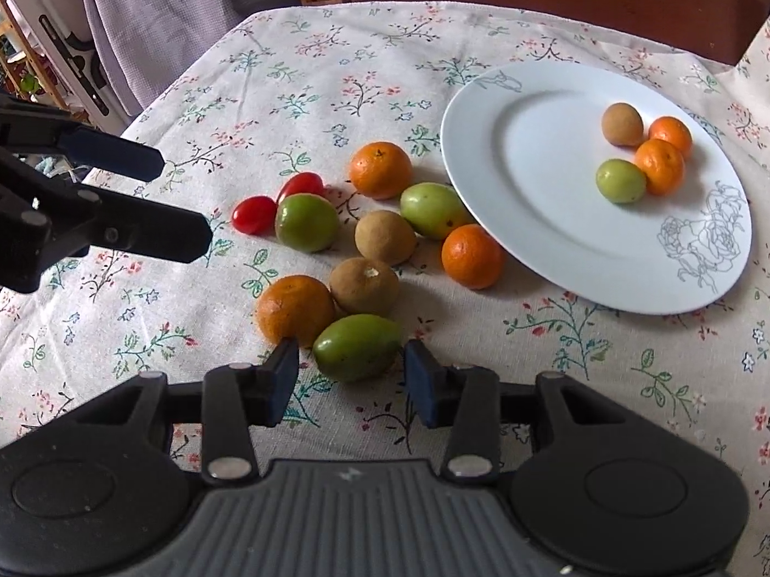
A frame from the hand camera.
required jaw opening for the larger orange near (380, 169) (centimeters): 3
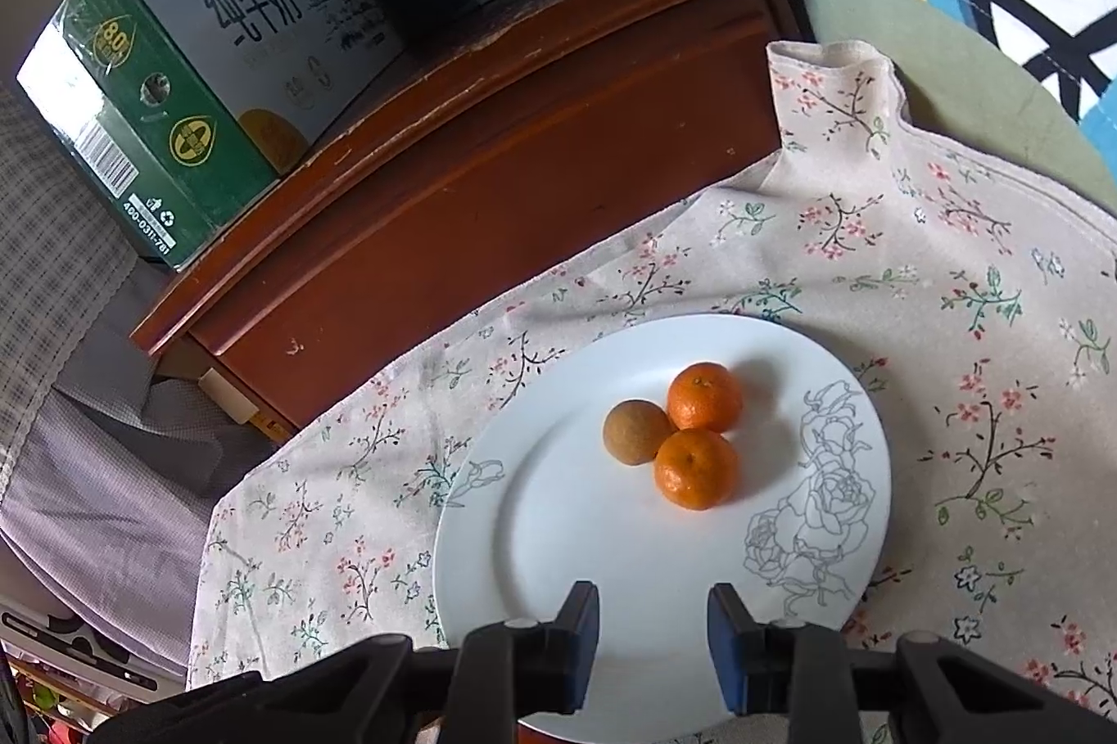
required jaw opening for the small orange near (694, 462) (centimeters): 3
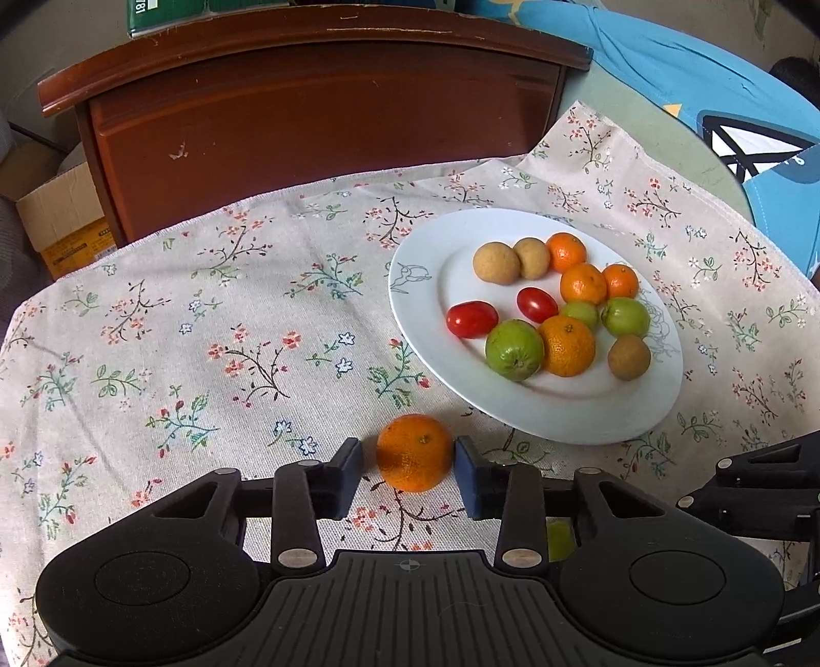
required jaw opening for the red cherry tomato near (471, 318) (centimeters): 2
